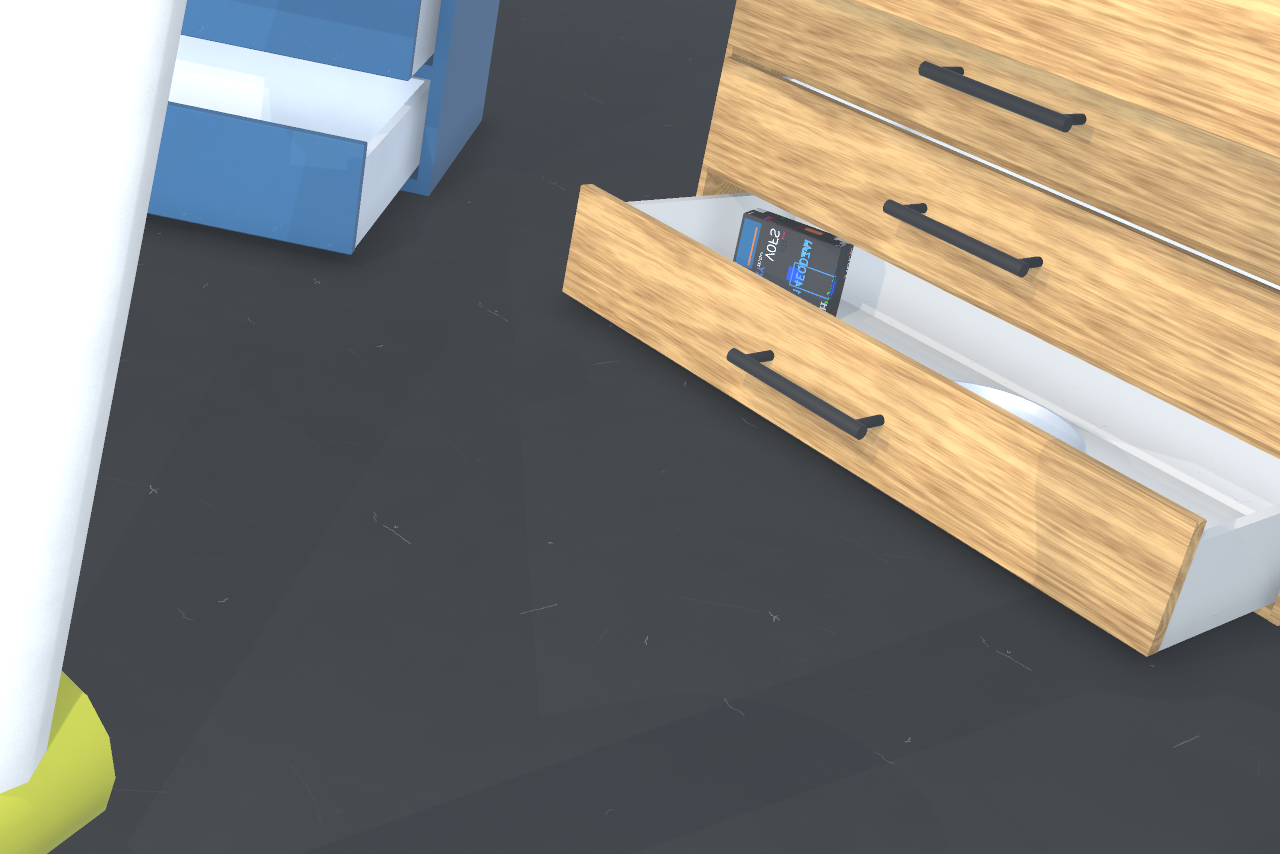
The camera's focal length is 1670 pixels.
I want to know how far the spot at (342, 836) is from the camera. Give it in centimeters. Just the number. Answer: 75.4
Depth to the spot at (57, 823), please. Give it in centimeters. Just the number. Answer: 54.9
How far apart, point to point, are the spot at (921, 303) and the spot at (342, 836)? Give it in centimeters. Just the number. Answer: 83.8
